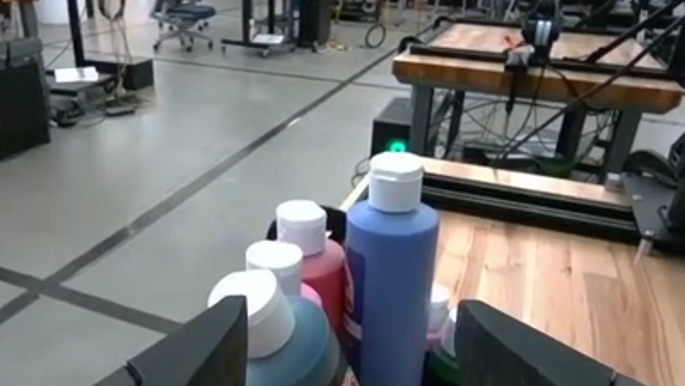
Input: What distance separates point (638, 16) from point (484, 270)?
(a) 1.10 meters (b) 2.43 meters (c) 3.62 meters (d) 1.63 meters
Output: b
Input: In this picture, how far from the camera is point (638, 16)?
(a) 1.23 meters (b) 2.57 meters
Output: b
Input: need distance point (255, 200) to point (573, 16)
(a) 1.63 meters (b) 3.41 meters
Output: a
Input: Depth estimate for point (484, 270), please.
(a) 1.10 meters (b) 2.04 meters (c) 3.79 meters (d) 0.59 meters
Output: d
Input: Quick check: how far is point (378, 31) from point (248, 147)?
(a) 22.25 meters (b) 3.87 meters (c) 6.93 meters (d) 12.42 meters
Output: b
